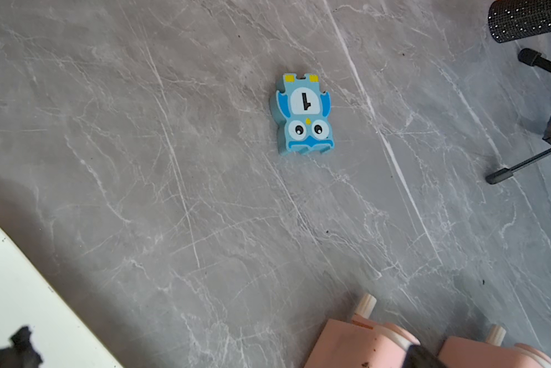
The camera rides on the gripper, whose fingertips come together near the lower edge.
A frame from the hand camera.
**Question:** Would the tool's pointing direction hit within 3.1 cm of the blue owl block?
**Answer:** Nope

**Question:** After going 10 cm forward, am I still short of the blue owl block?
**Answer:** Yep

